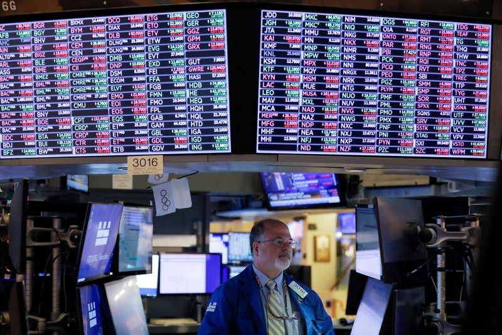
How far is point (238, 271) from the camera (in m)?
7.95
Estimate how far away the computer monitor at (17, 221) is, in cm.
230.9
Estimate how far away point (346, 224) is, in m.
10.23
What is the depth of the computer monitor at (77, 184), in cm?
588.3
